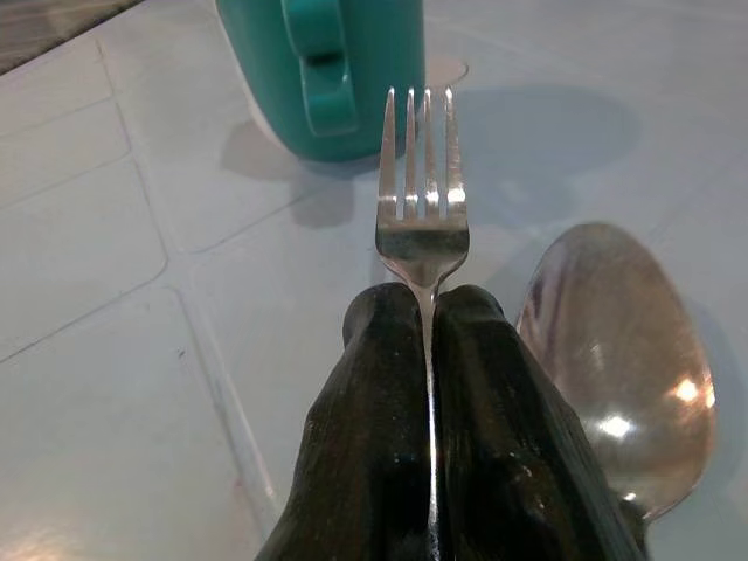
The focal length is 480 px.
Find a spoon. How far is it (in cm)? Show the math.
Position in the image: (614, 352)
Opposite edges: (556, 240), (697, 485)
Apparent size = √((697 − 556)² + (485 − 240)²) = 283 px
Real size ≈ 6.1 cm
Distance from the camera = focal length × real size / apparent size = 480 × 6.1 / 283 = 10.3 cm
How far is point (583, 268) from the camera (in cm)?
10.7
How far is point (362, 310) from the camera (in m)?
0.090
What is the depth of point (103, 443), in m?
0.117
